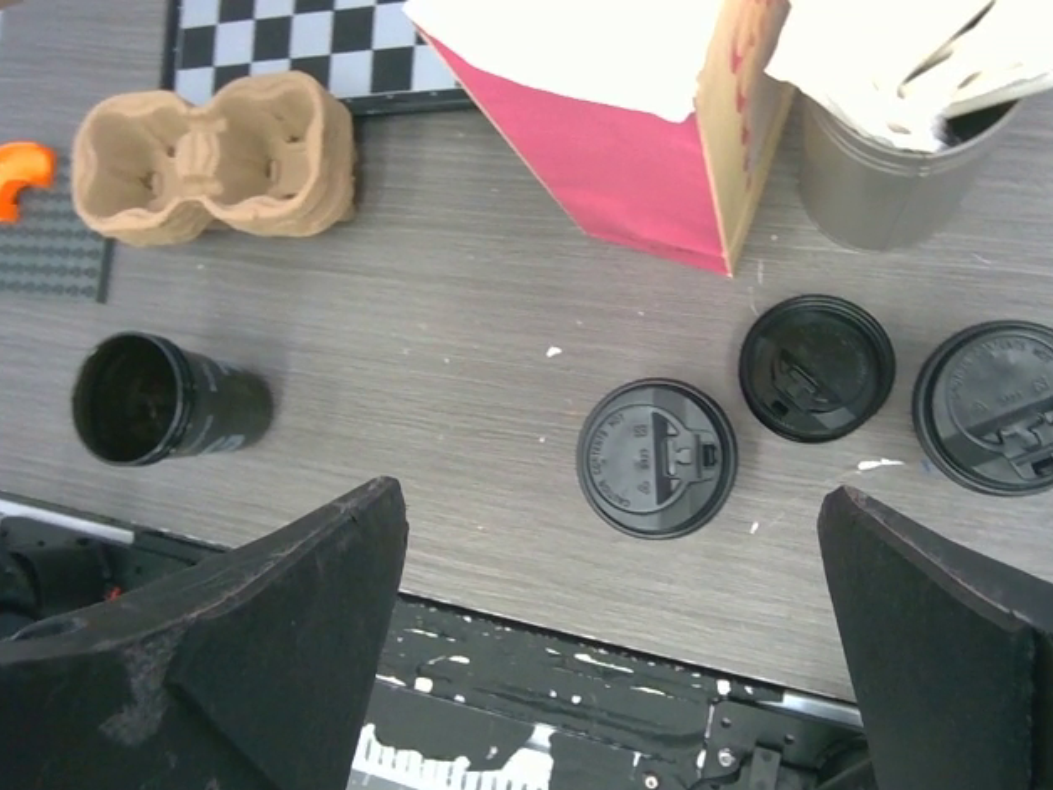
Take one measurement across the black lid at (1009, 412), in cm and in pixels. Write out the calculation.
Physical size ≈ 8.7 cm
Endpoints: (1009, 321), (1009, 495)
Apparent size = 495 - 321 = 174 px
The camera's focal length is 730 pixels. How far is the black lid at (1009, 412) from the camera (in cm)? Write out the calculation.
Distance from the camera = focal length · physical size / apparent size = 730 · 8.7 / 174 = 36.5 cm
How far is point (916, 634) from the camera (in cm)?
10.1
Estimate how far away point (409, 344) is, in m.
0.544
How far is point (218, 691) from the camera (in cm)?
8.1
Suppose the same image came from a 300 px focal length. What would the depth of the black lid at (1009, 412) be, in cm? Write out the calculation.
Distance from the camera = focal length · physical size / apparent size = 300 · 8.7 / 174 = 15.0 cm
